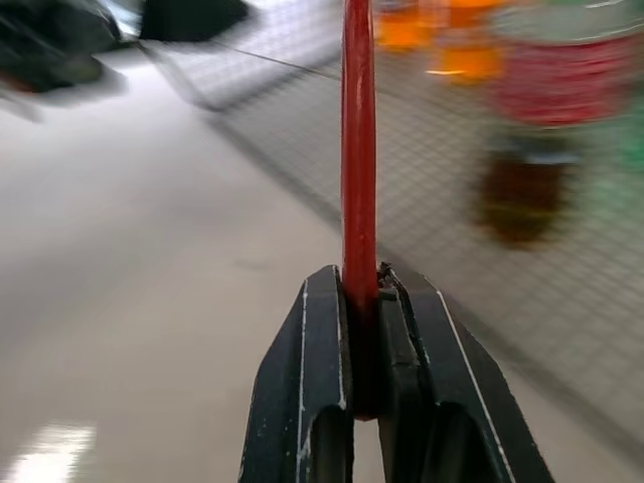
distance from camera to the point at x=600, y=392? In cm, please.
15.6 cm.

Guess how far the point at x=464, y=243 is from the lens. In cm, please.
22.3 cm.

Say which is nearer to the lens: the point at x=305, y=186 or the point at x=569, y=325.
The point at x=569, y=325.

Depth estimate for the point at x=622, y=252, please. In cm, please.
20.0 cm.

Say the depth of the point at x=578, y=367. In cm, please.
16.4 cm.

